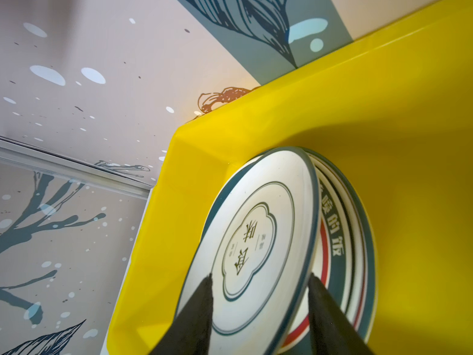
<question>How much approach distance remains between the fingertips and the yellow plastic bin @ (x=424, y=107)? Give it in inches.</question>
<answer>Roughly 2.9 inches.</answer>
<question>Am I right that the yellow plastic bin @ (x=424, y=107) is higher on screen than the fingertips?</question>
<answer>Yes.</answer>
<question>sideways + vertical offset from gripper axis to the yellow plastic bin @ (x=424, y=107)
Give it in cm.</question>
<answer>It's 10.8 centimetres to the right and 6.1 centimetres up.</answer>
